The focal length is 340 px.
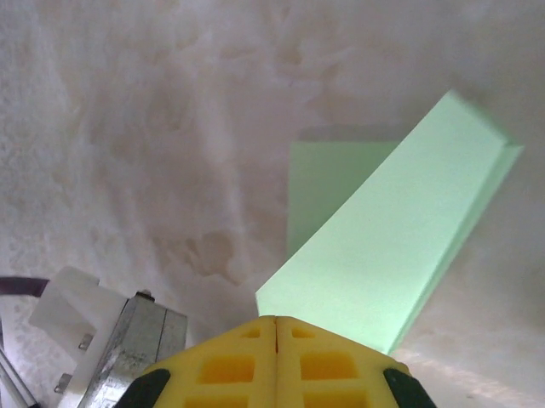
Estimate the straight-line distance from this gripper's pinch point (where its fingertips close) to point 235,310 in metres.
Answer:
0.089

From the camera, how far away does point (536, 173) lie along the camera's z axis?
0.304ft

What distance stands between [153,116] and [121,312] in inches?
5.19

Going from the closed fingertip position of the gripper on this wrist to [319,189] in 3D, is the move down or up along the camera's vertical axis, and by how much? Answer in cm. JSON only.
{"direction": "up", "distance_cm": 4.3}

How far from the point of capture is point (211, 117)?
174 millimetres

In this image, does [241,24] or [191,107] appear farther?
[191,107]

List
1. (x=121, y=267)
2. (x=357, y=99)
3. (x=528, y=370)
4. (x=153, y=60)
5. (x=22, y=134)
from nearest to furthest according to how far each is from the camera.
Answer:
(x=528, y=370), (x=357, y=99), (x=153, y=60), (x=121, y=267), (x=22, y=134)

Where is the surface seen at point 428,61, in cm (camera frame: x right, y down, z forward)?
(5.0, -4.7, 10.7)

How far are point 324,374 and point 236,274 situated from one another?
0.106 m

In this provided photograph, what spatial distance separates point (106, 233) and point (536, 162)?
0.271 m

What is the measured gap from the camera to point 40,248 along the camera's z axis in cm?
37.4

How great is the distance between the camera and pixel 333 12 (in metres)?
0.126

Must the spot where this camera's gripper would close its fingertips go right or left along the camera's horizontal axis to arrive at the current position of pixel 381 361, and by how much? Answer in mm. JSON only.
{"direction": "right", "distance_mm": 21}

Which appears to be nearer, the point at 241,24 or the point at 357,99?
the point at 357,99

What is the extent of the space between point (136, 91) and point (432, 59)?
180 mm

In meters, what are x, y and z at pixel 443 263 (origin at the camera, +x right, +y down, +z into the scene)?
(0.056, 0.018, 0.109)

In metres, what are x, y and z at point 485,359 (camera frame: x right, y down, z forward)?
(0.068, 0.048, 0.105)

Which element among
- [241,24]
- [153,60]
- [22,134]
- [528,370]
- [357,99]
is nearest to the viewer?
[528,370]

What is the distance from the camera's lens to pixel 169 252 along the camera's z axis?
0.694 ft

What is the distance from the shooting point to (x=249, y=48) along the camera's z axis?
15.3cm

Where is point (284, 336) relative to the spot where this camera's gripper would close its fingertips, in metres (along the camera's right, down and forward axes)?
(0.002, -0.005, -0.016)

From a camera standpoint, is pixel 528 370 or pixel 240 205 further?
pixel 240 205

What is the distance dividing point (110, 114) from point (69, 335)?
0.576ft

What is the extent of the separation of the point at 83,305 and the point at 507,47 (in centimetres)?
15.9

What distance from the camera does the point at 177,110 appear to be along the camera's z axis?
19.1 centimetres

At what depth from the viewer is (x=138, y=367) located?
0.099 m

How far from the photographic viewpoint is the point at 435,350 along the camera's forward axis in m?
0.115
